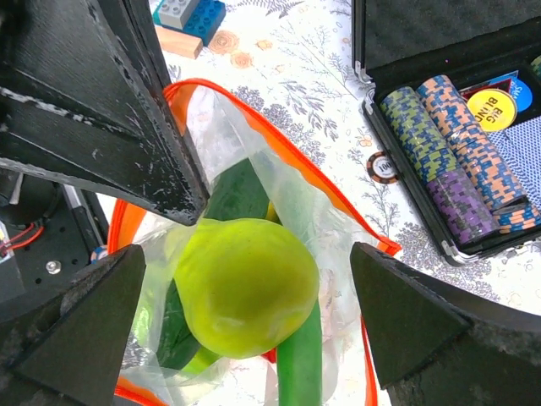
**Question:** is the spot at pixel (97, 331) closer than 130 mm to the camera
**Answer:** yes

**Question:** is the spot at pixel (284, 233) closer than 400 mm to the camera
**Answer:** yes

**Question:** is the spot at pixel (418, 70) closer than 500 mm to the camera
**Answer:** yes

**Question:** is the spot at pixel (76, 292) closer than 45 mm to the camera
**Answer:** no

